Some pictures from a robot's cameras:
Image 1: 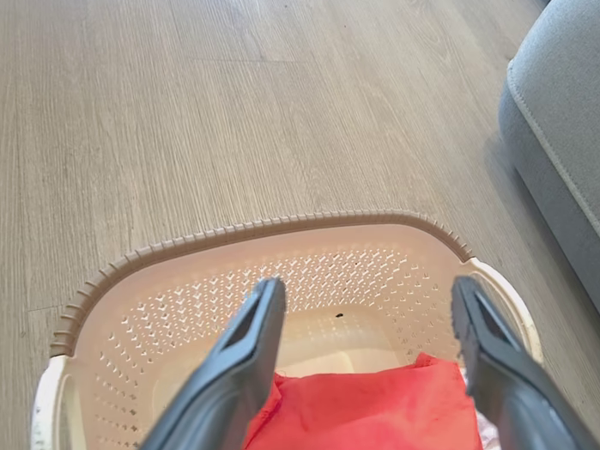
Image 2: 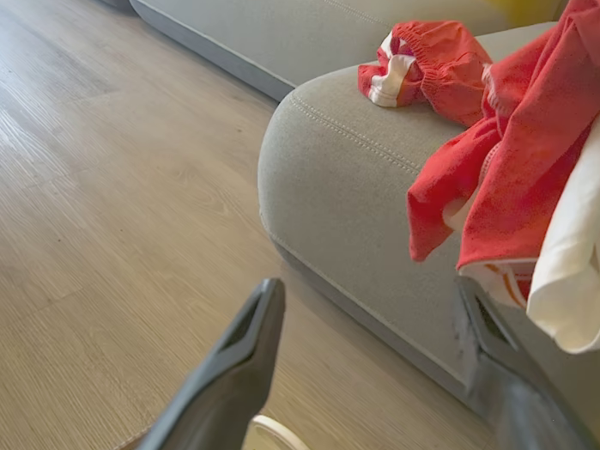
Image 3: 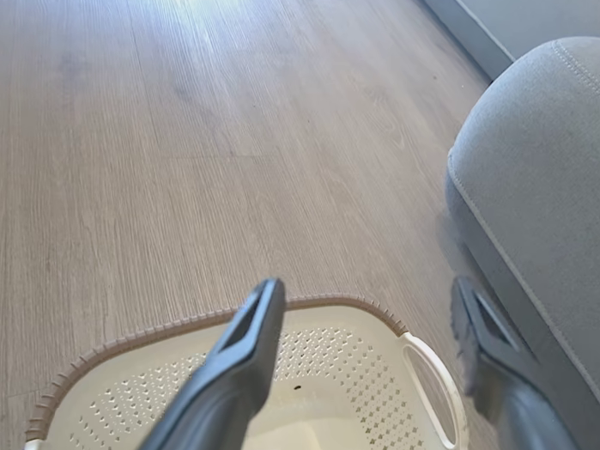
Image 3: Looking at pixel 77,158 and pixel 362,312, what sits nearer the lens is pixel 362,312.
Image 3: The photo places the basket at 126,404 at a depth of 37.4 centimeters.
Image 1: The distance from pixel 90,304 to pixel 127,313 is 3.7 centimeters.
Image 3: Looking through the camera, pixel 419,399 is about 36.3 centimeters away.
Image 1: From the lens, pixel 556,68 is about 44.7 centimeters away.
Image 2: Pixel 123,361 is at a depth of 64.7 centimeters.
